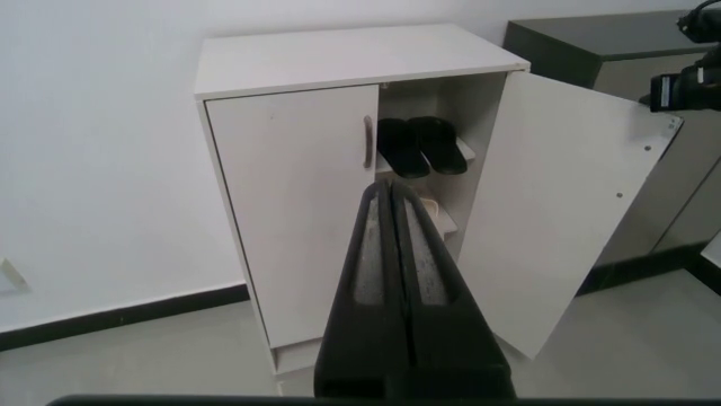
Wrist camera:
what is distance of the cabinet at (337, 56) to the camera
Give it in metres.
Depth: 0.55m.
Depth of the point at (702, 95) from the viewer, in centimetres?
38cm.
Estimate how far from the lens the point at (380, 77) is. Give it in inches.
Estimated at 19in.
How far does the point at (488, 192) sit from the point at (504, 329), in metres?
That's roughly 0.34m.
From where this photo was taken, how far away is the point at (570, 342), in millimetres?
It's 1011mm away.
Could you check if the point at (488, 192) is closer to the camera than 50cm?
Nope.
